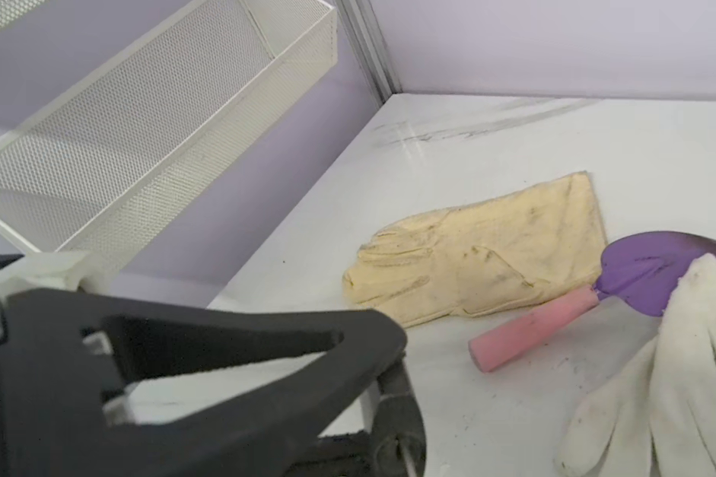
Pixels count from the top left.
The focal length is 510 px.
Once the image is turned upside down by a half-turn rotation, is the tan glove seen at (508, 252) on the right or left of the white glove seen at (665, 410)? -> right
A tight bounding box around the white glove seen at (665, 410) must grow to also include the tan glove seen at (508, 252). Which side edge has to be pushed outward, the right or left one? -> left
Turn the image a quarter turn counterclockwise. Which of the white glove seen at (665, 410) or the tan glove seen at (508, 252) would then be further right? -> the white glove
